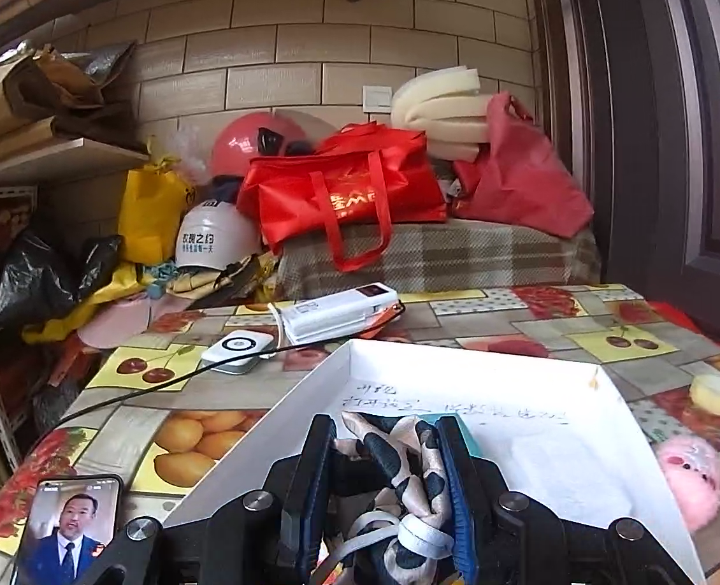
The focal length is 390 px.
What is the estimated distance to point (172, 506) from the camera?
0.20m

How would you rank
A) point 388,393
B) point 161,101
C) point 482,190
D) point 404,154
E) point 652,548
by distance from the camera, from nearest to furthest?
1. point 652,548
2. point 388,393
3. point 404,154
4. point 482,190
5. point 161,101

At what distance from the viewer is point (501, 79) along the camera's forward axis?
105.9 cm

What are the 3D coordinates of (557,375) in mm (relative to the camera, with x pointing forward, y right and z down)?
(319, 180, 72)

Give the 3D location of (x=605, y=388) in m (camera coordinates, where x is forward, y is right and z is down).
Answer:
(0.279, 0.208, 0.077)

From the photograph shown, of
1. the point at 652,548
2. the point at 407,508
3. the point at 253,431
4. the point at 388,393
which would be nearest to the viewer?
the point at 652,548

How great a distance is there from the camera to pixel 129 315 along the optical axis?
2.436 feet

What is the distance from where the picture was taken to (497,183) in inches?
30.86

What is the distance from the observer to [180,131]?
82.7cm

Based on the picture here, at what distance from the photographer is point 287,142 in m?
0.84

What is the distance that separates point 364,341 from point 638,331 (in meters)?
0.44

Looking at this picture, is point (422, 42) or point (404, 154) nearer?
point (404, 154)

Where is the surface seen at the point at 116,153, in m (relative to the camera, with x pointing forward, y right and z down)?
(0.717, -0.544, -0.324)

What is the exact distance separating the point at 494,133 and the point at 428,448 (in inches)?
32.20

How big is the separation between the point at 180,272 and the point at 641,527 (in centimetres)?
90.0

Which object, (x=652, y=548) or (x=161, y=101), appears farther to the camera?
(x=161, y=101)

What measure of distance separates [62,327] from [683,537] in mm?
1109

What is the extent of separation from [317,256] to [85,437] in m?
0.57

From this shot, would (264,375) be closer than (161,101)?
Yes

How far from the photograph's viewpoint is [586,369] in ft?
1.01

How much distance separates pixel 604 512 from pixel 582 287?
58.1cm

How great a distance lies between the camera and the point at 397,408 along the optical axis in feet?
1.07

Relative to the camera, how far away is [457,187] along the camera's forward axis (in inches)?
36.43
